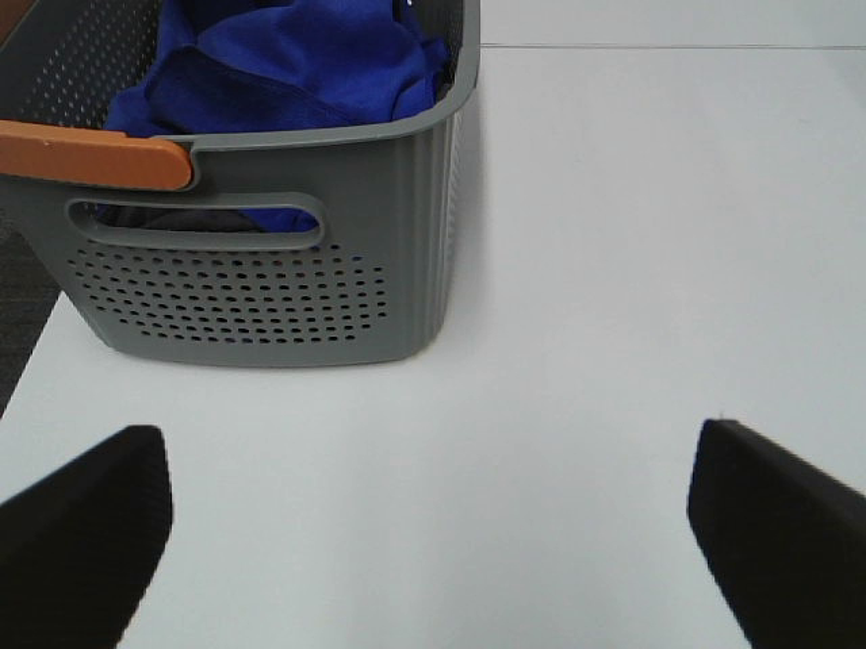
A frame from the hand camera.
distance from fingertips to the grey perforated basket near (x=259, y=290): 25.7 centimetres
